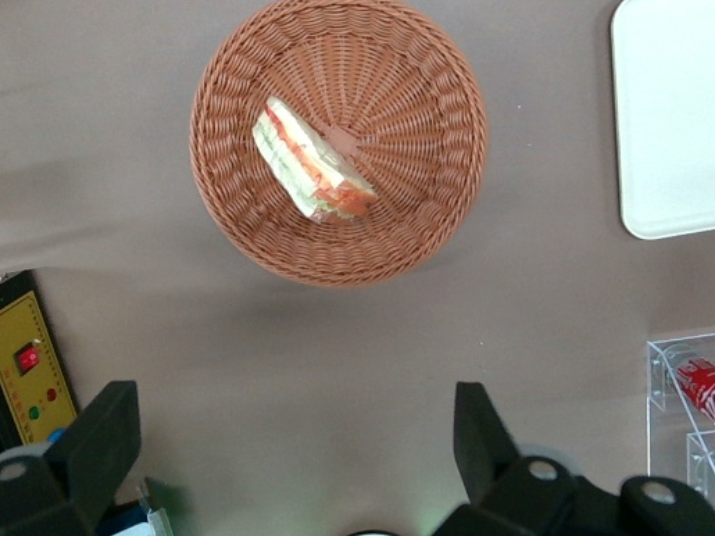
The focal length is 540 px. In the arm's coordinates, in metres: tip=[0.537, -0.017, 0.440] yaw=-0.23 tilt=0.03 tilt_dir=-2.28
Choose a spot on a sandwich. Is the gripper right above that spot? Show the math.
Sandwich: pixel (310, 161)
Where the gripper would land: (330, 207)
Error right in the image ≈ -0.018 m
Error up in the image ≈ 0.039 m
Image right, in the arm's axes = (cos(yaw), sin(yaw)) = (cos(-0.23), sin(-0.23)) = (0.974, -0.228)
Image up, in the arm's axes = (-sin(yaw), cos(yaw)) = (0.228, 0.974)
Move = error right · image right + error up · image up = -0.018 · (0.974, -0.228) + 0.039 · (0.228, 0.974) = (-0.009, 0.042) m
Target = tip + move = (0.537, -0.017) + (-0.009, 0.042) = (0.528, 0.025) m
Distance to move = √((-0.009)² + 0.042²) = 0.043 m
Lined up (within 0.02 m)? 0.043 ≥ 0.02, so no
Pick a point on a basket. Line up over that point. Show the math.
Basket: pixel (338, 136)
Where the gripper would land: (330, 207)
Error right in the image ≈ 0.005 m
Error up in the image ≈ 0.057 m
Image right, in the arm's axes = (cos(yaw), sin(yaw)) = (cos(-0.23), sin(-0.23)) = (0.974, -0.228)
Image up, in the arm's axes = (-sin(yaw), cos(yaw)) = (0.228, 0.974)
Move = error right · image right + error up · image up = 0.005 · (0.974, -0.228) + 0.057 · (0.228, 0.974) = (0.018, 0.054) m
Target = tip + move = (0.537, -0.017) + (0.018, 0.054) = (0.555, 0.037) m
Distance to move = √(0.018² + 0.054²) = 0.057 m
Lined up to begin with (within 0.02 m)? 0.057 ≥ 0.02, so no
